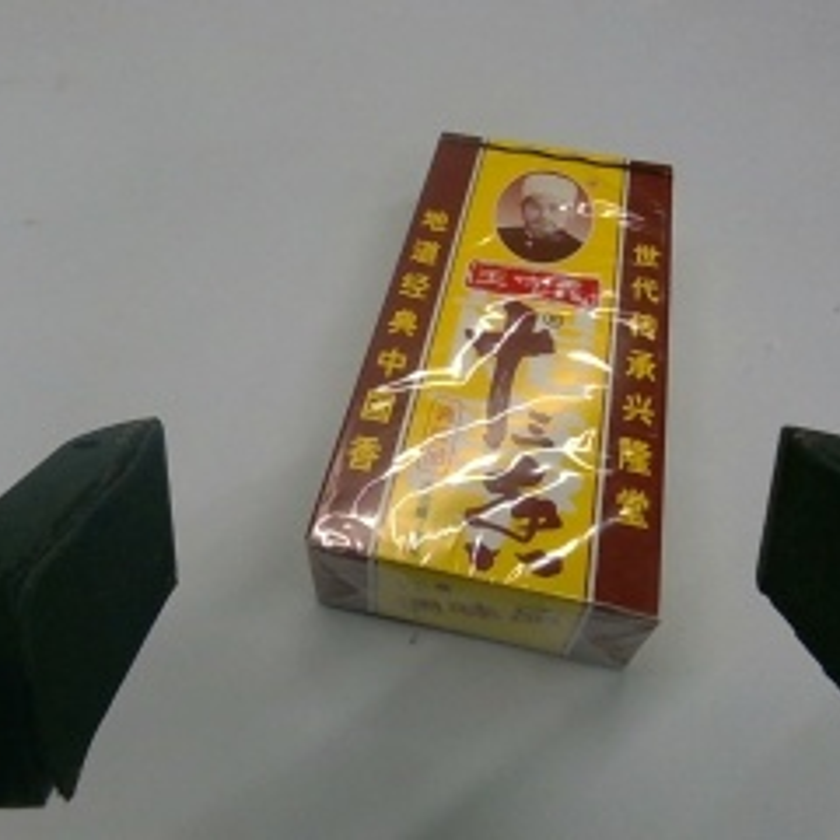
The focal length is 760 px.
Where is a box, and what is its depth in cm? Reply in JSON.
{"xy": [488, 516], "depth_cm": 13.0}
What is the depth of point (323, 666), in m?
0.138
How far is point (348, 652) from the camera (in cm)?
14.0
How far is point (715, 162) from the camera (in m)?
0.226
